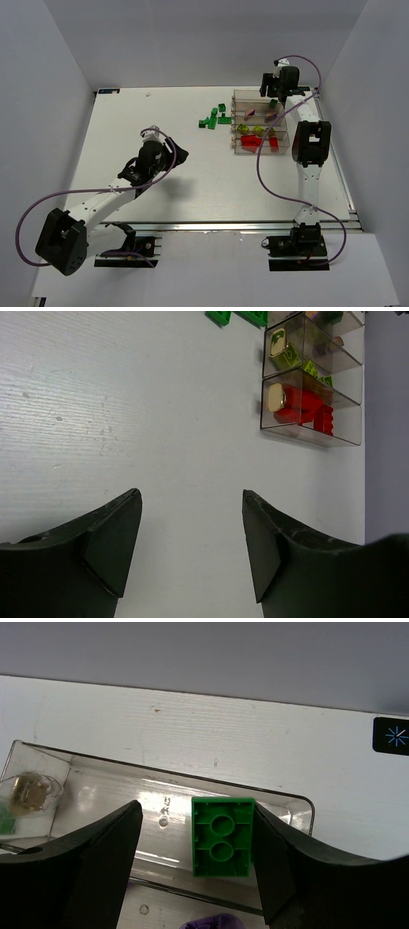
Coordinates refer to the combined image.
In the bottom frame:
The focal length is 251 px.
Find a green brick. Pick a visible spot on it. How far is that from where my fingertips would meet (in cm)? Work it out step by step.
Where the fingertips would meet: at (193, 806), depth ≈ 14.9 cm
Green brick: at (223, 836), depth ≈ 13.5 cm
Forward = object depth - fingertip depth = 13.5 - 14.9 = -1.4 cm
Right of the fingertips ≈ 1.6 cm
Down from the fingertips ≈ 1.4 cm
Total distance = √(forward² + right² + down²) = √((-1.4)² + 1.6² + 1.4²) = 2.5 cm
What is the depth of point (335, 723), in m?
0.23
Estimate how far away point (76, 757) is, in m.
0.20
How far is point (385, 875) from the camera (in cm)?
4.1
